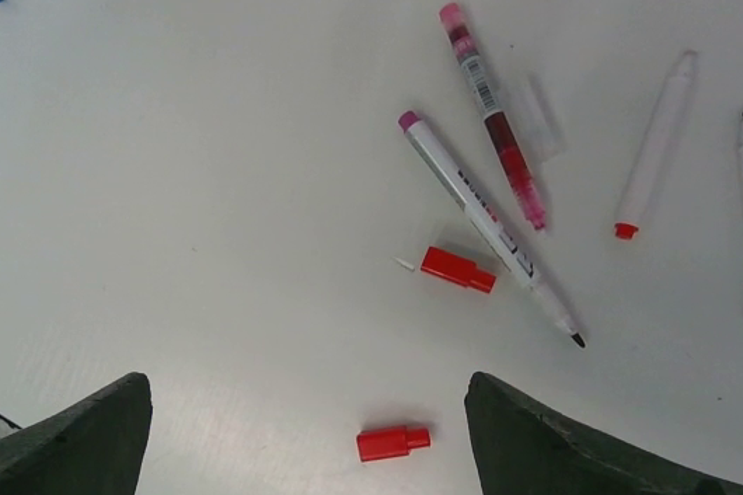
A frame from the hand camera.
which direction does the red-ended pen at (653, 142) need to be dragged to reach the magenta pen at (492, 114), right or left?
a) left b) right
-> a)
What lateral direction in this image must the white pen at (485, 226) travel to become aligned with the gripper?
a) left b) right
-> a)
Judging by the image, which way, down or up, should the magenta pen at (492, 114) go to reach the white pen at (485, 226)?
a) up b) down
-> b)
Measured from the white pen at (485, 226), is the red-ended pen at (653, 142) up or down in the camera frame?
a) up b) down
-> a)
